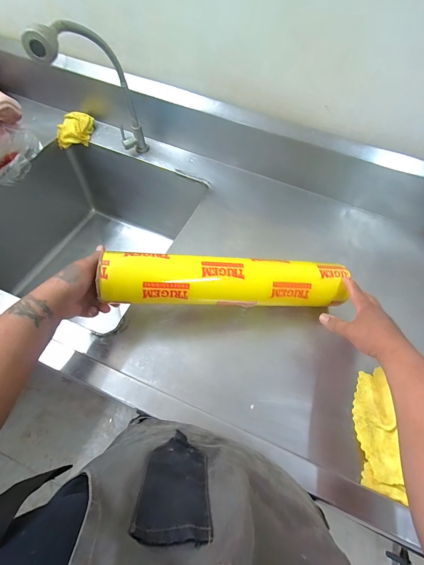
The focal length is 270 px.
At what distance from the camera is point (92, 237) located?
41.80 inches

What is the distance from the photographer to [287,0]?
0.55 metres

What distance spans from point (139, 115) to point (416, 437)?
944mm

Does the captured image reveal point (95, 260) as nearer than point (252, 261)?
Yes

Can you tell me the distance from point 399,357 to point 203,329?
1.052 feet

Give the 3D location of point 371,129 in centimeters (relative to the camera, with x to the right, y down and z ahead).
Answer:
(37.2, -35.6, 62.5)

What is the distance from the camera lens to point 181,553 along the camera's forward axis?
187 mm

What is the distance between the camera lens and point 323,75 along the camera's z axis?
23.71 inches

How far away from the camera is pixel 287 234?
0.68 m

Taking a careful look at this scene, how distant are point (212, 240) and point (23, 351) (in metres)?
0.45

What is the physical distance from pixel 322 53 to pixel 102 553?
0.84m

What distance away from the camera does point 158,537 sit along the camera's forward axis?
0.643ft

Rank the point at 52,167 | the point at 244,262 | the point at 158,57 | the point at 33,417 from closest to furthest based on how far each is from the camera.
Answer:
the point at 244,262
the point at 158,57
the point at 52,167
the point at 33,417

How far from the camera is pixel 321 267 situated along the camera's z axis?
20.54 inches

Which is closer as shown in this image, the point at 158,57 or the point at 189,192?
the point at 158,57

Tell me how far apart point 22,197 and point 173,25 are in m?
0.62

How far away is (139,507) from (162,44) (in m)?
0.89

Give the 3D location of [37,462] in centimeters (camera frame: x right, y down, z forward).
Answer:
(-72.0, 73.8, 110.4)

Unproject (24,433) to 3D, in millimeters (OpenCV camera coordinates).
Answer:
(-792, 639, 1133)

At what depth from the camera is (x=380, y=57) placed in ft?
1.81

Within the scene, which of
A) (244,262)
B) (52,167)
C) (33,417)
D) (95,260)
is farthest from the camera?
(33,417)

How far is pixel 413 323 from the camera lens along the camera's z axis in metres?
0.57

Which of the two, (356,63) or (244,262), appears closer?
(244,262)
